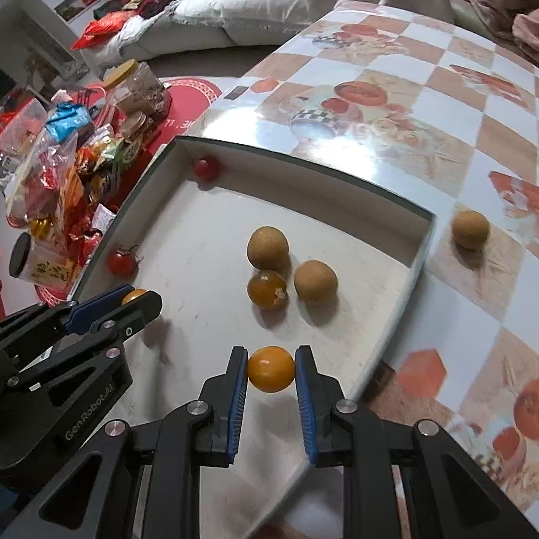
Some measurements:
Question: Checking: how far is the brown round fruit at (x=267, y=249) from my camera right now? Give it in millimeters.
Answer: ~158mm

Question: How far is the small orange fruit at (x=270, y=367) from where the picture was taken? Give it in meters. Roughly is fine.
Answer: ~0.11m

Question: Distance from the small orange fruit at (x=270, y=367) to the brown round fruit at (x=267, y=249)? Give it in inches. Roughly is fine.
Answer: ~3in

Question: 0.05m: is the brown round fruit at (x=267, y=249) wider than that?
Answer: No

